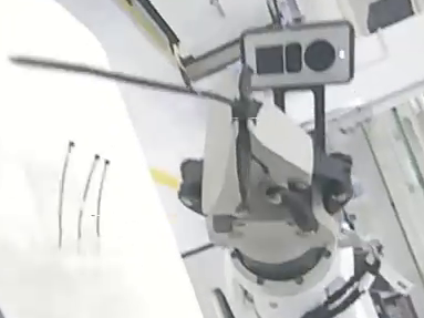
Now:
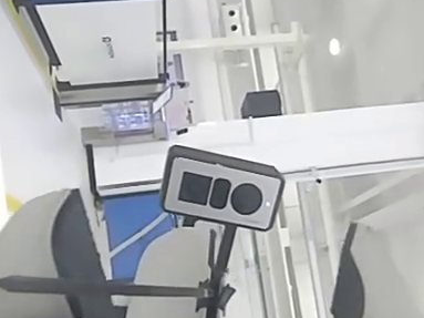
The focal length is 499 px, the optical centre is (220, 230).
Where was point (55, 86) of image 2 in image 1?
[180, 63]
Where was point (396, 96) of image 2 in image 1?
out of view
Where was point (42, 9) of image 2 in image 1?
out of view
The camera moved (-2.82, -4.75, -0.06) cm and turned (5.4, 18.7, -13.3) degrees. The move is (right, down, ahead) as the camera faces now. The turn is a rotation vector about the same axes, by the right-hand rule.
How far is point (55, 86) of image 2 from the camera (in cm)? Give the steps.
Same point in image 1: (180, 63)
Lens distortion: small
Without the rotation = (180, 63) rotated by (-5.4, -18.7, 13.3) degrees = (48, 80)
Shift in x = 48 - 55 = -7 px, too small to triangulate
Estimated depth: about 375.3 cm
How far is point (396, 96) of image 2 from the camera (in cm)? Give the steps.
Same point in image 1: out of view, so can't triangulate
Estimated depth: about 398.2 cm
